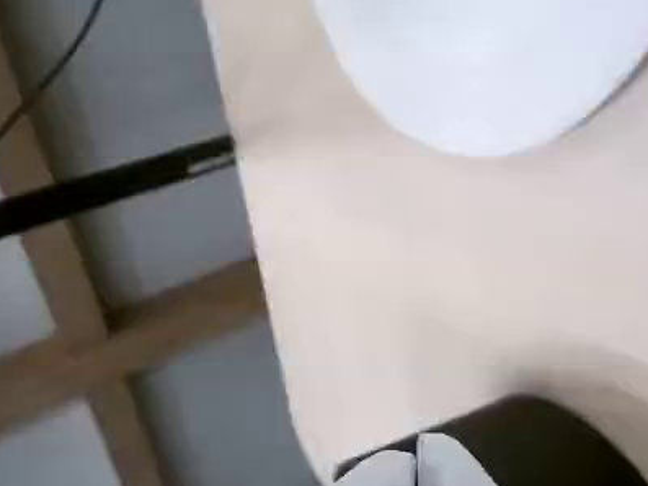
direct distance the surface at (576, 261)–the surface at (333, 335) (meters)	0.18
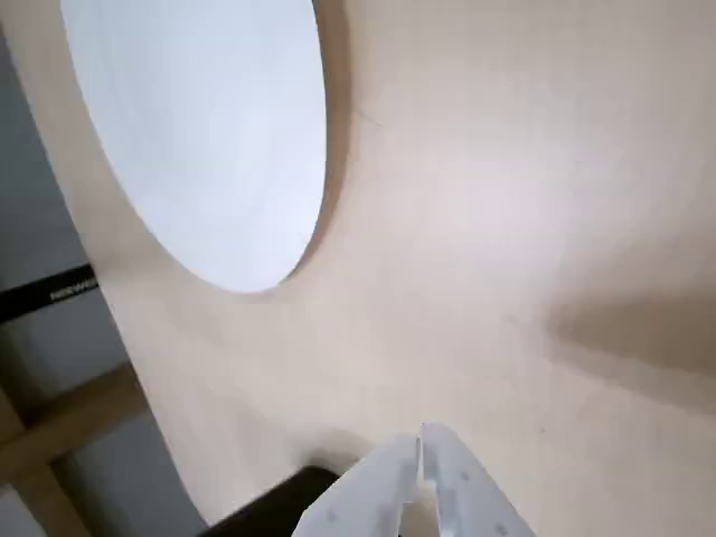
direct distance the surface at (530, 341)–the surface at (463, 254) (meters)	0.04
